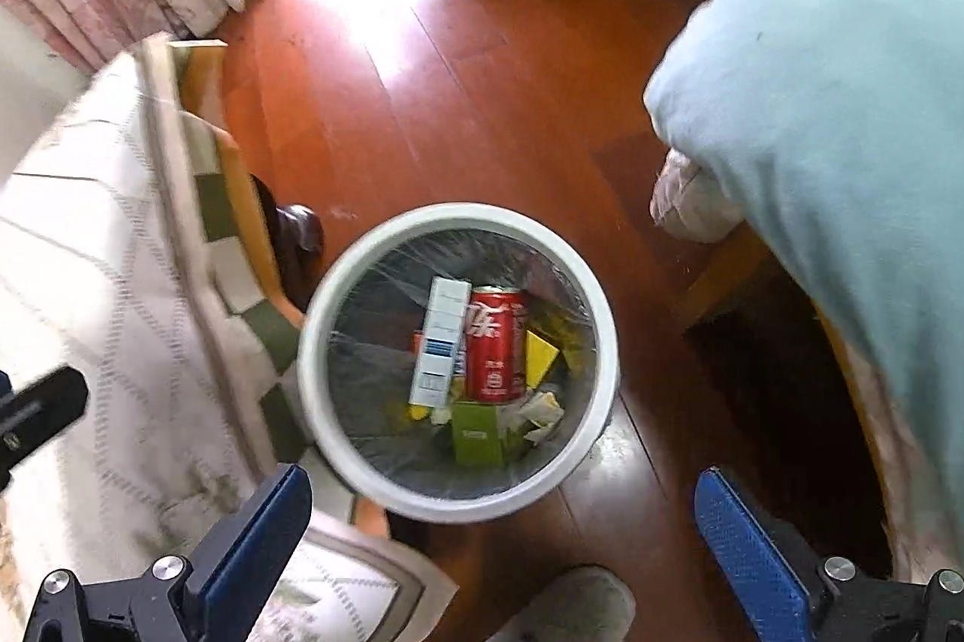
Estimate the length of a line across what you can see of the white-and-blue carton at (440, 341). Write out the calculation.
Real size ≈ 13.4 cm
Opposite edges: (429, 407), (451, 279)
Size in the image = √((451 − 429)² + (407 − 279)²) = 130 px
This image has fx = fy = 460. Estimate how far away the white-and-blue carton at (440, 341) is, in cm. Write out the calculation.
Distance from the camera = focal length × real size / size in the image = 460 × 13.4 / 130 = 47.4 cm
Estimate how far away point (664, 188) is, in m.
0.359
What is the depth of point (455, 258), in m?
0.420
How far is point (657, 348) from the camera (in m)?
0.594
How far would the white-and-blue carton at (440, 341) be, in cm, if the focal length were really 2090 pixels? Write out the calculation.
Distance from the camera = focal length × real size / size in the image = 2090 × 13.4 / 130 = 215.4 cm
